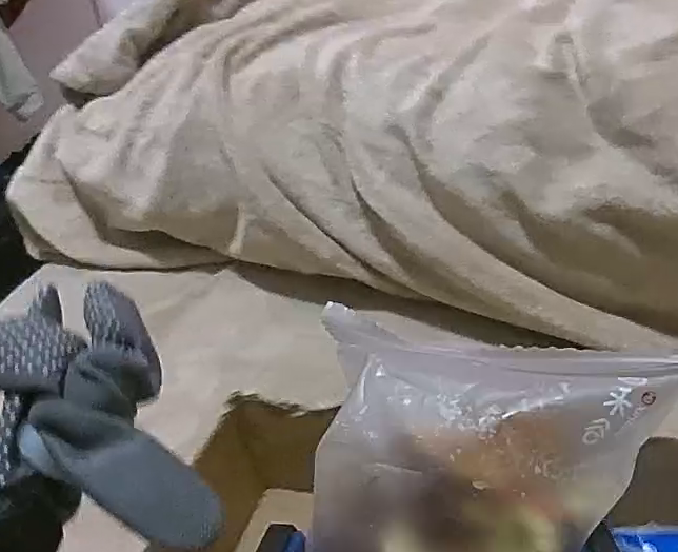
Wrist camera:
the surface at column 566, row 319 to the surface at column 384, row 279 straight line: 13.6 centimetres
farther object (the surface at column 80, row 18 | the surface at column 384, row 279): the surface at column 80, row 18
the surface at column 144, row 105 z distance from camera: 58.3 centimetres
